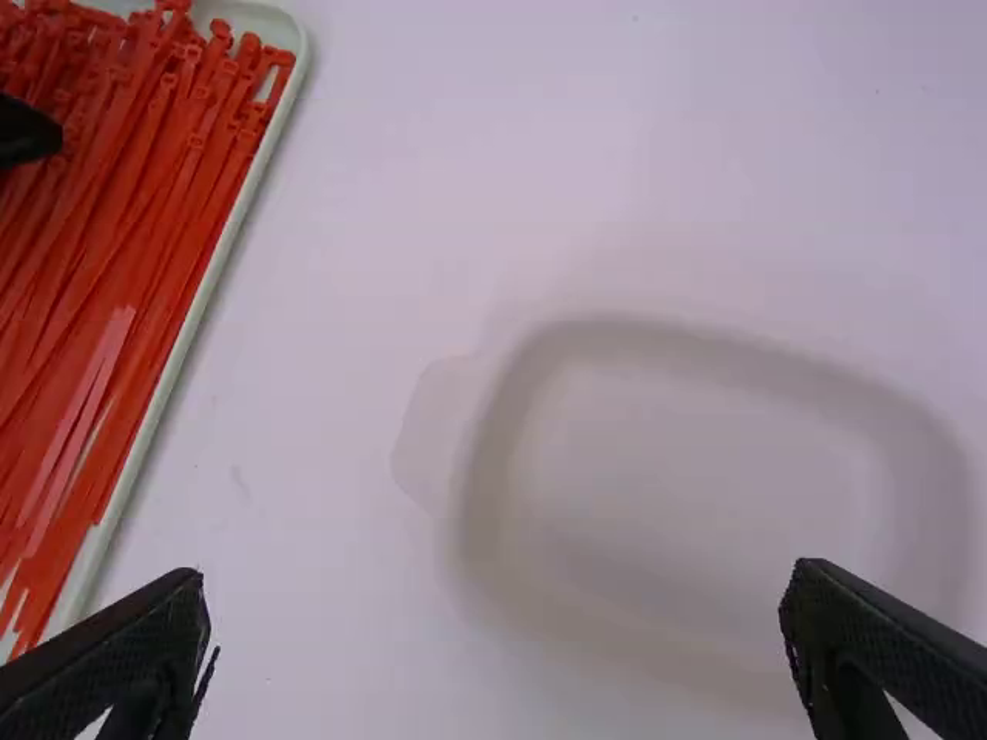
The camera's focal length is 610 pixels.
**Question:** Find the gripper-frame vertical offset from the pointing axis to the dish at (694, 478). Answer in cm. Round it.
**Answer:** down 8

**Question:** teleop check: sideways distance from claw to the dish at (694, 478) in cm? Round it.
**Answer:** right 8

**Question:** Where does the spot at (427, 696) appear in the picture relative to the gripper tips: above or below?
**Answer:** below

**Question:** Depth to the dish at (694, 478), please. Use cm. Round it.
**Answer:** 26

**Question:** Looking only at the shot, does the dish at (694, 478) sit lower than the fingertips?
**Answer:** no

